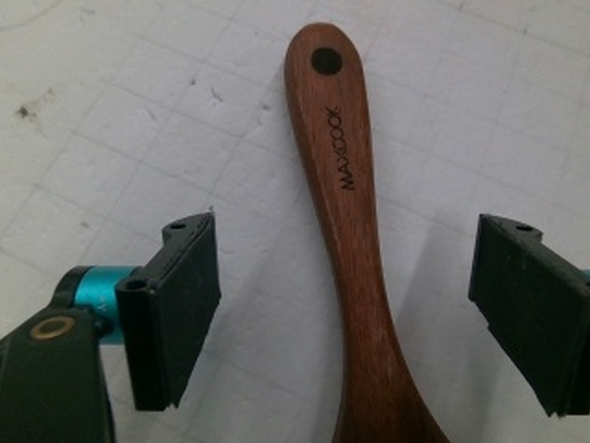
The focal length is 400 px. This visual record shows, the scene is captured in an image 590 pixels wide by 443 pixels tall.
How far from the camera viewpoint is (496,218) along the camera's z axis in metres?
0.087

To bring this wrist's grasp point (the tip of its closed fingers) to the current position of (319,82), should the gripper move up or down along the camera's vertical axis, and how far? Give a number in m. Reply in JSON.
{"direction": "up", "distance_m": 0.049}

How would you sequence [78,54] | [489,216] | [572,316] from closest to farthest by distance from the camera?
[572,316] → [489,216] → [78,54]

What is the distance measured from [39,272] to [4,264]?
0.41 inches

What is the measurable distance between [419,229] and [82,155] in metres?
0.104

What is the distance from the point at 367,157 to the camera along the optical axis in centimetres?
11.2

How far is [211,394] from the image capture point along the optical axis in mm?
104

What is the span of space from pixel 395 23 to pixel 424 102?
0.033 m

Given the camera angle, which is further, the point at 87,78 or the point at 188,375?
the point at 87,78

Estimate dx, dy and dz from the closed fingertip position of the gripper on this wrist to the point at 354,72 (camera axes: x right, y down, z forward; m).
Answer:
(0.005, -0.052, 0.005)

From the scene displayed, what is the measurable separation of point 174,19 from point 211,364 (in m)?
0.114

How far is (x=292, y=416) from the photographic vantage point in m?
0.102

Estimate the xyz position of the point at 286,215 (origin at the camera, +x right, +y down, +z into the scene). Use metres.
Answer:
(-0.002, -0.002, 0.118)

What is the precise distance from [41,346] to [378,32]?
0.132m

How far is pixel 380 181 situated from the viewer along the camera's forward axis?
12.1cm

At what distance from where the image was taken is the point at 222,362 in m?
0.106

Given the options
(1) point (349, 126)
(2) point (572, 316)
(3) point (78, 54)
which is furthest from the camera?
(3) point (78, 54)

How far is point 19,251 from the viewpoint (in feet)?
0.377

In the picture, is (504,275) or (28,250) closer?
(504,275)

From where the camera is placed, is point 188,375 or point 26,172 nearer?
point 188,375

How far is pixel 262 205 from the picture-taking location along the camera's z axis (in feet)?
0.390

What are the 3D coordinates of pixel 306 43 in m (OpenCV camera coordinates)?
(0.004, -0.055, 0.122)

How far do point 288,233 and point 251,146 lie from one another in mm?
30

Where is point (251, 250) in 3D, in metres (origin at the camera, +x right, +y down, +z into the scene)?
(-0.012, 0.008, 0.115)

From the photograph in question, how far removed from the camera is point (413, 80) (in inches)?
5.18

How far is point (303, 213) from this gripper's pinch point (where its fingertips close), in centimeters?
1.5

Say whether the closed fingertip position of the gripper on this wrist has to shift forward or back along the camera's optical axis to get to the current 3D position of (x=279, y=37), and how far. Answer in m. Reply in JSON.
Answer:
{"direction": "forward", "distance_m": 0.023}
